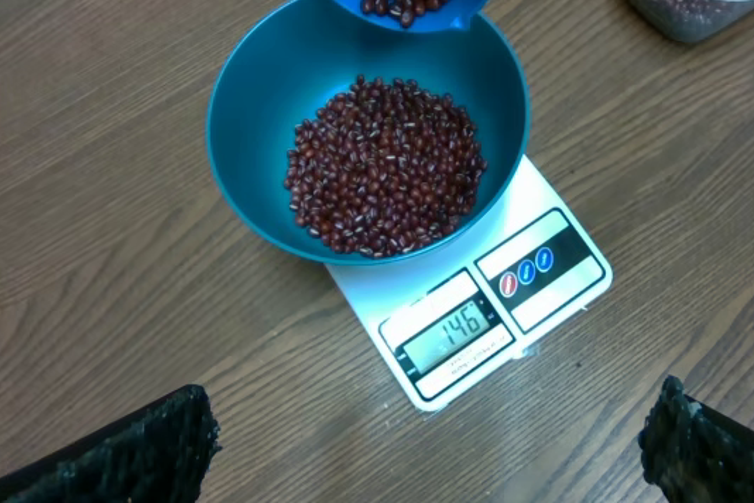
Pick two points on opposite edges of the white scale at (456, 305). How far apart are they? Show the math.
Real span: about 15.3 cm
Opposite edges: (374, 344), (572, 216)
Span in pixels = sqrt((572 - 374)^2 + (344 - 216)^2) = 236 px
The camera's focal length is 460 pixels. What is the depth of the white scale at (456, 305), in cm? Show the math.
Depth = focal length * real span / span in pixels = 460 * 15.3 / 236 = 29.8 cm
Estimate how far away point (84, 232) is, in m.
0.334
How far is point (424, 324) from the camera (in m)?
0.288
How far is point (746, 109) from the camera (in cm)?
34.4
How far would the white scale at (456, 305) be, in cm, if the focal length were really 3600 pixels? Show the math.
Depth = focal length * real span / span in pixels = 3600 * 15.3 / 236 = 233.4 cm
